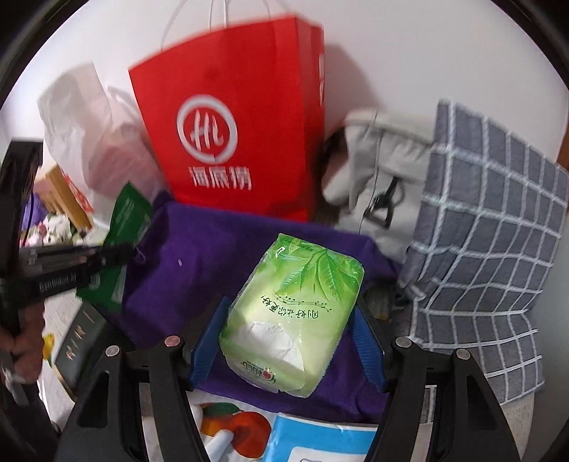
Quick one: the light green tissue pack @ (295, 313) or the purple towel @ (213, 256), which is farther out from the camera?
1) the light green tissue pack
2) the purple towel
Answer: 2
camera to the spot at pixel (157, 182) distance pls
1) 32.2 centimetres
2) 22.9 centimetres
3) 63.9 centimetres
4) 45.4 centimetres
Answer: 1
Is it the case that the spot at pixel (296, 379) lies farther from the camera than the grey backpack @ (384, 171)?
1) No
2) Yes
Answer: 1
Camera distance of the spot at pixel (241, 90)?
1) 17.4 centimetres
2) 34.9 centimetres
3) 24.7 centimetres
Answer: 1
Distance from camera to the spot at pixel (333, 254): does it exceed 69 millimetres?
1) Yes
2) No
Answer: 1
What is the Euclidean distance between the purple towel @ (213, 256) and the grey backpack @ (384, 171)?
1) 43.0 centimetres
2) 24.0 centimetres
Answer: 2
